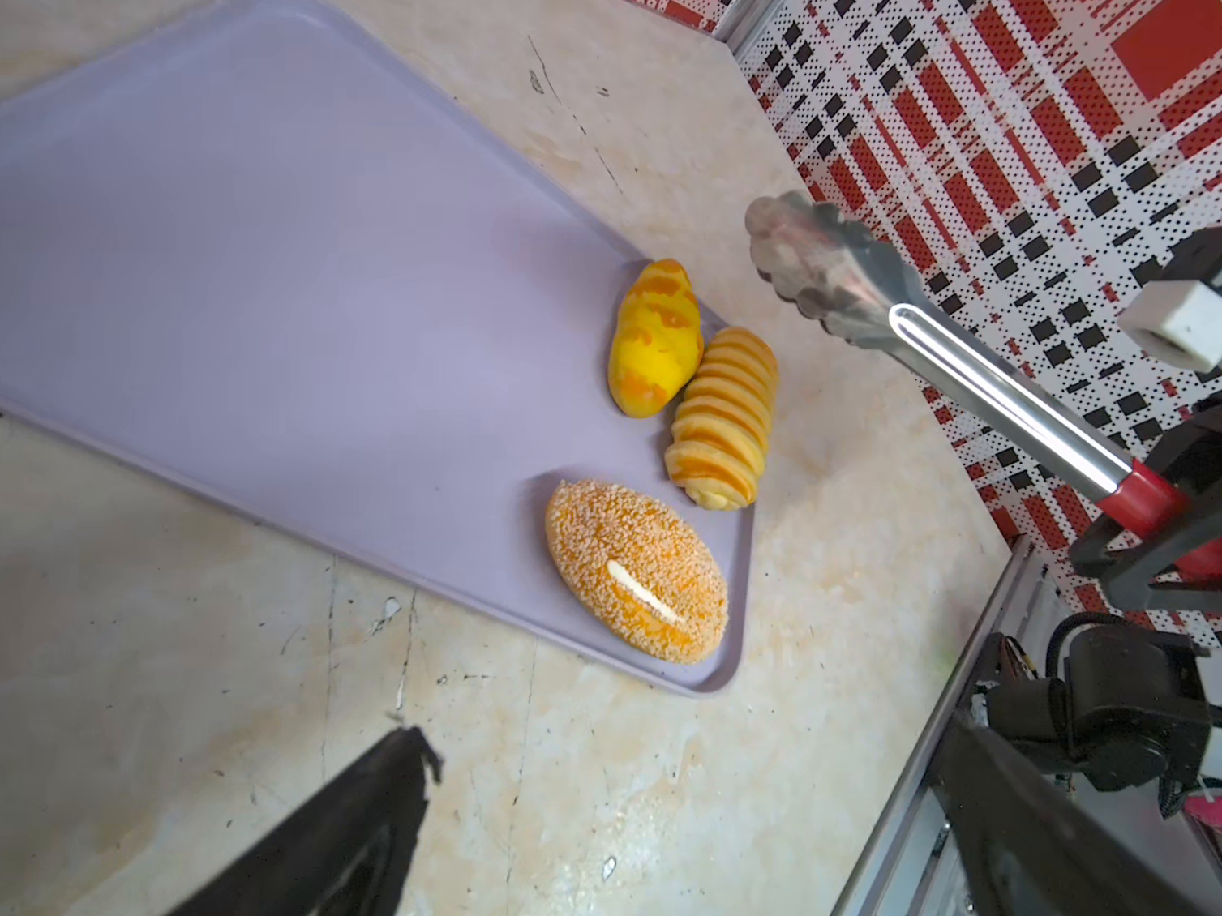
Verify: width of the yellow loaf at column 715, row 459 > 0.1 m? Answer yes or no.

No.

